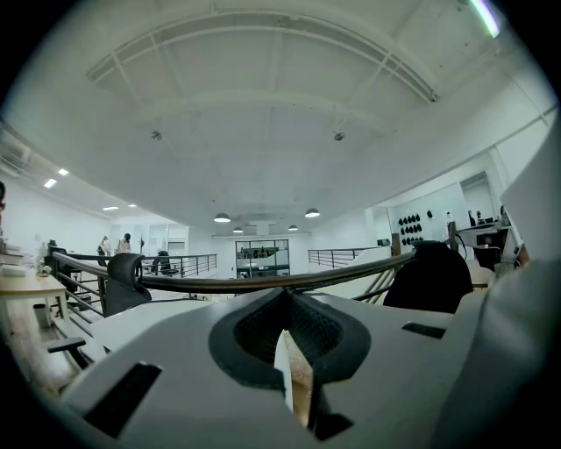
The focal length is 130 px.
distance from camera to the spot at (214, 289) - 639 mm
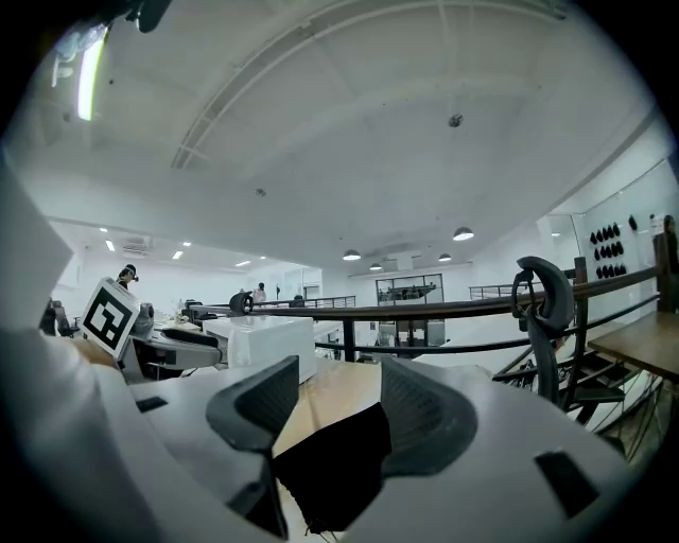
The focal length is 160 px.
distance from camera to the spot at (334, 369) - 671 mm
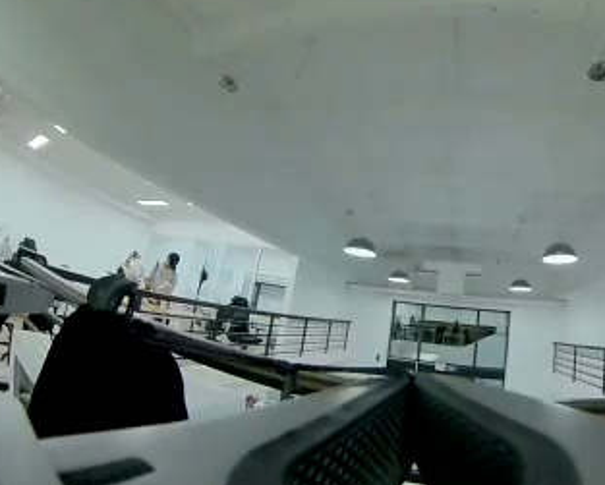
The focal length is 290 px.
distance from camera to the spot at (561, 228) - 3692 mm
